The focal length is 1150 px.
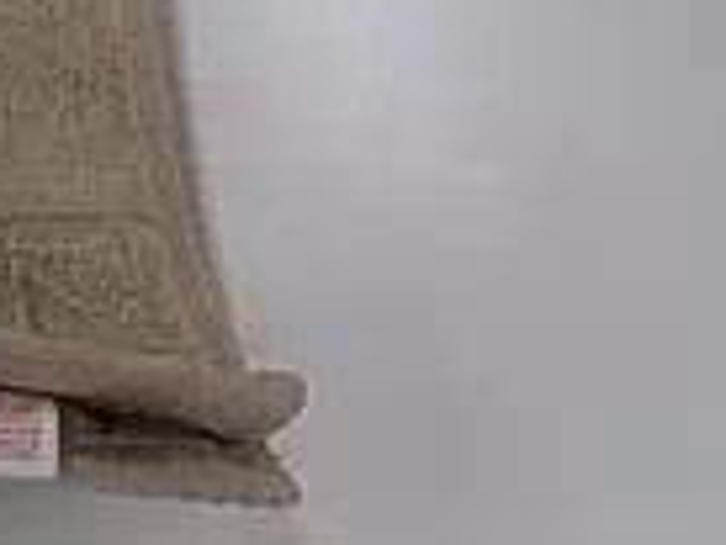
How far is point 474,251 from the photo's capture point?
278 millimetres

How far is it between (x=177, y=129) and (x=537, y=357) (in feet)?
0.319

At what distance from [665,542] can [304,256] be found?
0.340ft

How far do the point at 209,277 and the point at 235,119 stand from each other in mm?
42

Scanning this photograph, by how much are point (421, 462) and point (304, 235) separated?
56mm

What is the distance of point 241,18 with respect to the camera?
27.7cm

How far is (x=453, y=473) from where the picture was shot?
247 mm

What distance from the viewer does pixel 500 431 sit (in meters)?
0.257

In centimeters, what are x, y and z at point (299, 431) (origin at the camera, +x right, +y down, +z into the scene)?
(-1.4, 3.3, 23.4)

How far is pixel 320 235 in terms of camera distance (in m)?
0.259

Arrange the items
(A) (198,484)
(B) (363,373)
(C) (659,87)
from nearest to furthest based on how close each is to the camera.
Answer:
1. (A) (198,484)
2. (B) (363,373)
3. (C) (659,87)

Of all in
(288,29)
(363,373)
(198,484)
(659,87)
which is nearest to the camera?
(198,484)

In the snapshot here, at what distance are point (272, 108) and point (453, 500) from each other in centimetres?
9.8

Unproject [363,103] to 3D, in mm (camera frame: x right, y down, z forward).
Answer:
(-1, -40, 282)

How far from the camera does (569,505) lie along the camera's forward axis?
25.7cm

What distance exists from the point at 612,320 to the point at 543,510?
0.185 ft

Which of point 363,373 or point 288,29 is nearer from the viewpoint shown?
point 363,373

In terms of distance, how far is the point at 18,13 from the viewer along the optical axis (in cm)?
24.7

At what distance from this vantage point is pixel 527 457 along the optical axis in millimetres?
258

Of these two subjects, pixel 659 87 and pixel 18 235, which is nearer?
pixel 18 235

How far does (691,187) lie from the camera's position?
0.322 meters

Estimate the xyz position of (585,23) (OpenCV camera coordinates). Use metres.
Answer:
(0.060, -0.068, 0.333)
